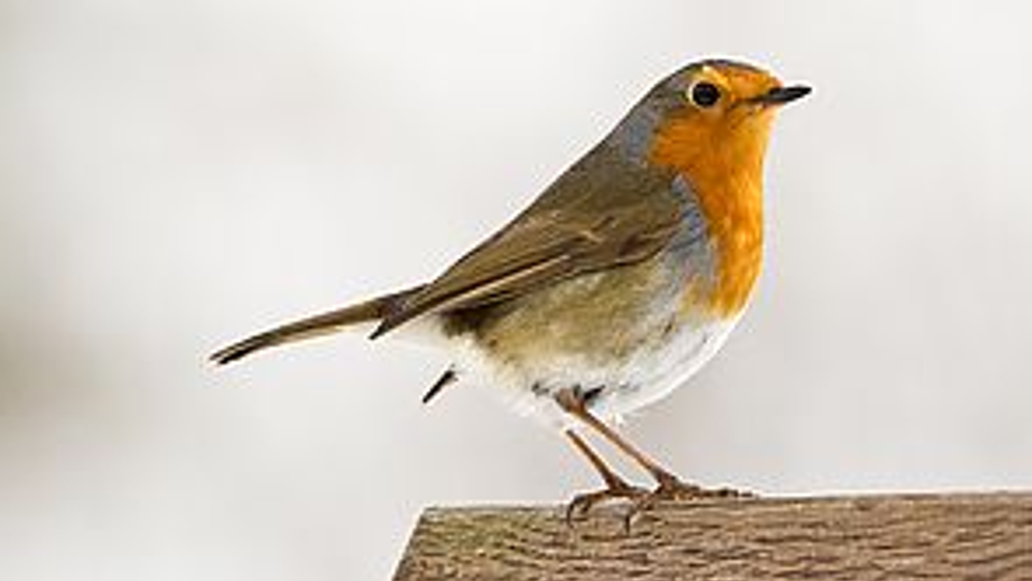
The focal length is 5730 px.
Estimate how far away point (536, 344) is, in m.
1.421
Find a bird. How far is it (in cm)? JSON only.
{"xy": [599, 271], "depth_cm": 142.3}
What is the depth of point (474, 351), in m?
1.432
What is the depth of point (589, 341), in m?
1.419
